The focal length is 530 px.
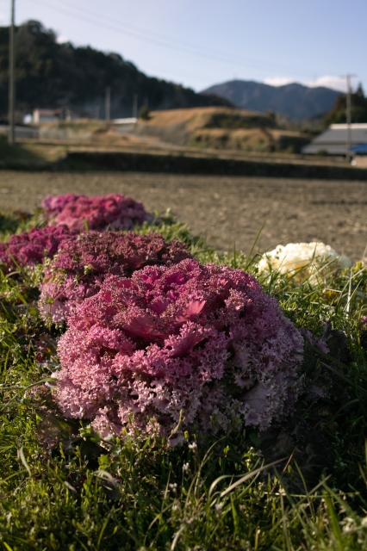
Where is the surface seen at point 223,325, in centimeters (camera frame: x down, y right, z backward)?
(17, 13, -177)

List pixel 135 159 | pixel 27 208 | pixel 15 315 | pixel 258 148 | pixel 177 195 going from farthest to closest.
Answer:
pixel 258 148, pixel 135 159, pixel 177 195, pixel 27 208, pixel 15 315

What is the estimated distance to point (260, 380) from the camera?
5.52 feet

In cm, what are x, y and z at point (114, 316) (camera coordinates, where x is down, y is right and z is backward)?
(14, -24, -182)

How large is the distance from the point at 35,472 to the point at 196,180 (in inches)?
692

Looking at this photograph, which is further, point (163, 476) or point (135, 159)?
point (135, 159)

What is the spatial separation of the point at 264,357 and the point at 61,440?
28.2 inches

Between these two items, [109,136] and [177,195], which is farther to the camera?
[109,136]

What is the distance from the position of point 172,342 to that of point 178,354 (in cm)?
5

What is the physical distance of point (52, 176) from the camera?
56.2 feet

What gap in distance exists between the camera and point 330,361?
6.64 ft

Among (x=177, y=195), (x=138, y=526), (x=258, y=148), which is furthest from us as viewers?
(x=258, y=148)

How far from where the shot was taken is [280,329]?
1812 millimetres

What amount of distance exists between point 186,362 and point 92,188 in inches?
473

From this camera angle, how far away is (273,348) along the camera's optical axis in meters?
1.76

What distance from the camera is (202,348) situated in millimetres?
1756

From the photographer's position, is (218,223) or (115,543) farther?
(218,223)

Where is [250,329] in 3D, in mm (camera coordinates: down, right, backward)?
(181, 224, -1779)

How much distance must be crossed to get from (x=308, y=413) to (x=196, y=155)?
2452 cm

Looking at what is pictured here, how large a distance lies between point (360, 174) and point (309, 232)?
20499 mm

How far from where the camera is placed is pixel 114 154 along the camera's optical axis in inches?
883

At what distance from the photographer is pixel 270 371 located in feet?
5.70

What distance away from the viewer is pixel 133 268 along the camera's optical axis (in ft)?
8.09
